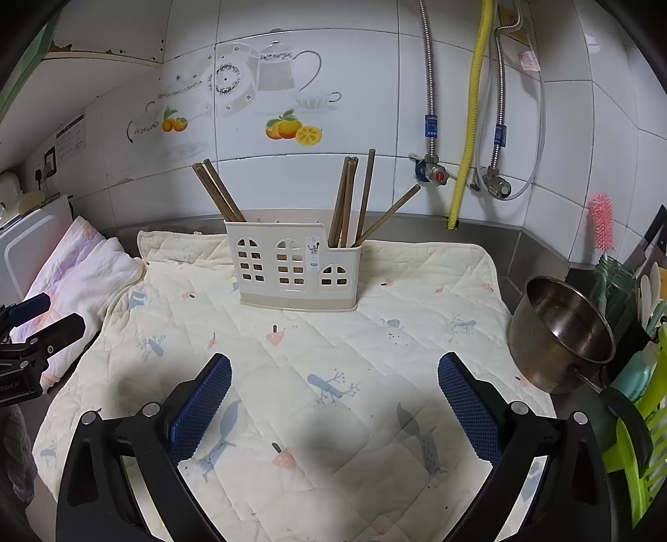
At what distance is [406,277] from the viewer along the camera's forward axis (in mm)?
470

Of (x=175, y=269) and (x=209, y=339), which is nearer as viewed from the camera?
(x=209, y=339)

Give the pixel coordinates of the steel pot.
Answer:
(562, 334)

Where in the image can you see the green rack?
(655, 396)

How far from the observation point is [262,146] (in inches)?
15.91

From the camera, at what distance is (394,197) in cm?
45.5

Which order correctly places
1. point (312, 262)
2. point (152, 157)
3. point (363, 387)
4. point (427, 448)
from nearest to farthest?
point (427, 448)
point (363, 387)
point (312, 262)
point (152, 157)

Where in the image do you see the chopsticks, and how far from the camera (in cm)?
(347,200), 27.3 cm

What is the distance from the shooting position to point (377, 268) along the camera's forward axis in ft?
1.554

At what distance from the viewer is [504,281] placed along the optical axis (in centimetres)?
49.6

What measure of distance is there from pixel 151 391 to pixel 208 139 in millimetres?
435

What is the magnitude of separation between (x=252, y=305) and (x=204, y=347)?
11.0 centimetres

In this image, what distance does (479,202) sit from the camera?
0.448 m

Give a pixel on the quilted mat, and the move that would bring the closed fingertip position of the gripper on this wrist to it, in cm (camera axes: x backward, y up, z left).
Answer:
(333, 375), offset (-16.5, -7.4, 0.0)

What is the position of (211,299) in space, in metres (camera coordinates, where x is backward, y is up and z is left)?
(-0.417, -0.027, 0.213)

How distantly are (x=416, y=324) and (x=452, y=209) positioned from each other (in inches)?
9.59

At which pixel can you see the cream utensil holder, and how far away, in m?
(292,267), 0.361 m

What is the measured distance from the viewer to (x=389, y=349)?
33.1 centimetres

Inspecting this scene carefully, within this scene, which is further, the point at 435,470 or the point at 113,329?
the point at 113,329

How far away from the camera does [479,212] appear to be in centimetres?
46.0

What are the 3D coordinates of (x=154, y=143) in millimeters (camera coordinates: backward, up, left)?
(-378, 291, 370)

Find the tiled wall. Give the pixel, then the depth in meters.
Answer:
(374, 104), 0.361 meters

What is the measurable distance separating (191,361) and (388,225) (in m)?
0.399
